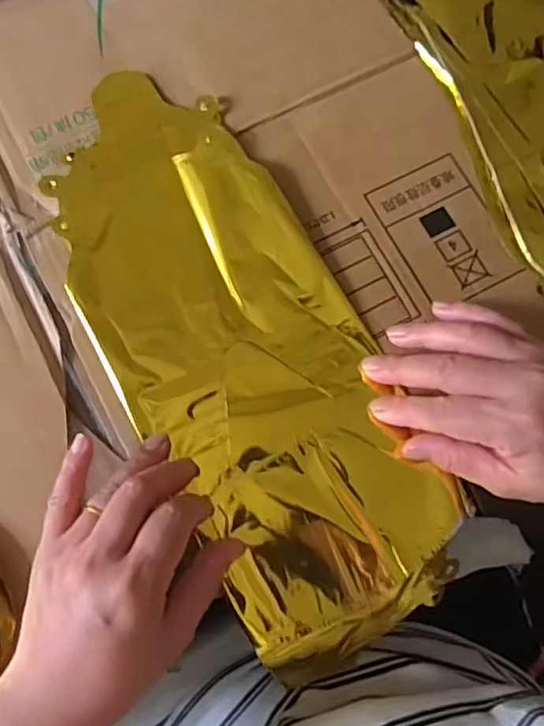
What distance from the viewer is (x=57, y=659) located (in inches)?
10.34

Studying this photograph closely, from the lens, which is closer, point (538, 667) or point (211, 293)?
point (211, 293)

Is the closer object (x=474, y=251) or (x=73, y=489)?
(x=73, y=489)

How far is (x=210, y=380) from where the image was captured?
35.5 cm

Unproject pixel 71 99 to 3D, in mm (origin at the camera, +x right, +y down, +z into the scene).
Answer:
(-135, -176, 406)

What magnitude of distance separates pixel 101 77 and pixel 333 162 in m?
0.168

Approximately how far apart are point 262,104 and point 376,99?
0.248 feet

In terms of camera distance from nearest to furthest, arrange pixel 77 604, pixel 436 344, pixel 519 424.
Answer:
pixel 77 604 → pixel 519 424 → pixel 436 344

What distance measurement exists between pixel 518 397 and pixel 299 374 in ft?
0.390

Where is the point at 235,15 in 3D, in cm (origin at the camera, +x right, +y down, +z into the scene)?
(-2.7, -24.4, 43.2)

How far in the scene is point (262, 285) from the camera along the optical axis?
1.216 feet

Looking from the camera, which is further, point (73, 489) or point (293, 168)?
point (293, 168)

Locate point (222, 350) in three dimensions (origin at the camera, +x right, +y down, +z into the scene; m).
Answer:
(-0.030, -0.007, 0.361)

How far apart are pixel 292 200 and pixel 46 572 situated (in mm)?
258

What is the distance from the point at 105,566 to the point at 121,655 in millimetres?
40

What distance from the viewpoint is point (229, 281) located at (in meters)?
0.371

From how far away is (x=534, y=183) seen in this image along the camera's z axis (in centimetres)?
39.6

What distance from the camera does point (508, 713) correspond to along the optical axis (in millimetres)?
356

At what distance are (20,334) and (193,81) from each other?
20.6cm

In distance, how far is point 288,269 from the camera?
0.372 metres

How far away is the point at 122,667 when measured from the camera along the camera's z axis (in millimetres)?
271

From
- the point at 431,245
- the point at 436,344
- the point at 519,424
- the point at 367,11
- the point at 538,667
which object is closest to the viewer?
the point at 519,424

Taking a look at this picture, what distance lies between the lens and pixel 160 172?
1.261ft
